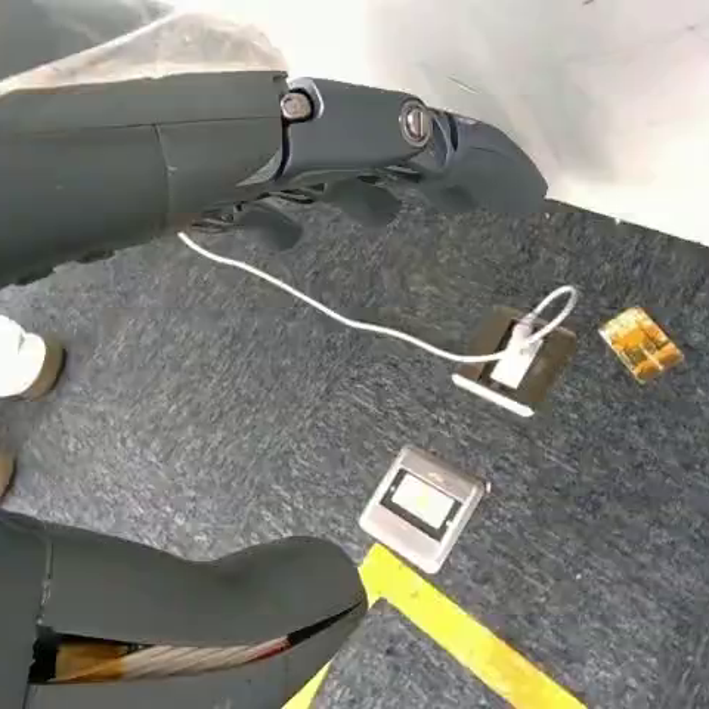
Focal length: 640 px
<question>Estimate depth: the metal floor socket at (418,510). (Unit: meters) Use a full sentence.</question>
<answer>As far as I can tell, the metal floor socket at (418,510) is 0.655 metres from the camera.</answer>
<question>Please work out how wide the metal floor socket at (418,510) is. (Unit: meters) Use a full sentence.</question>
<answer>The metal floor socket at (418,510) has a width of 0.099 metres.</answer>
